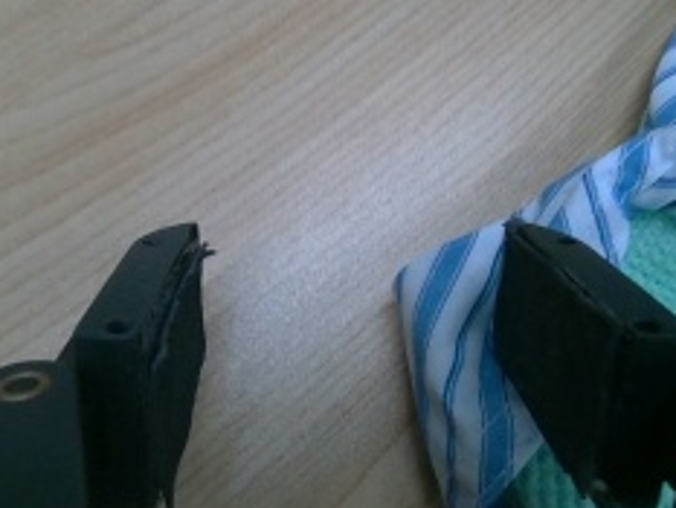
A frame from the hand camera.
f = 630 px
The estimated depth of point <204, 497> from the camera is 109 mm.
The estimated depth of point <477, 245> from the camera is 97 mm.
The straight-line distance between point <300, 245> and point <465, 492> is 53 mm.
Of point <300, 245> and point <465, 492>, the camera is closer to point <465, 492>.
Checking point <44, 425> against point <355, 7>, the one with less depth is point <44, 425>.
The z-distance from the camera to point <134, 265> is 83 mm.
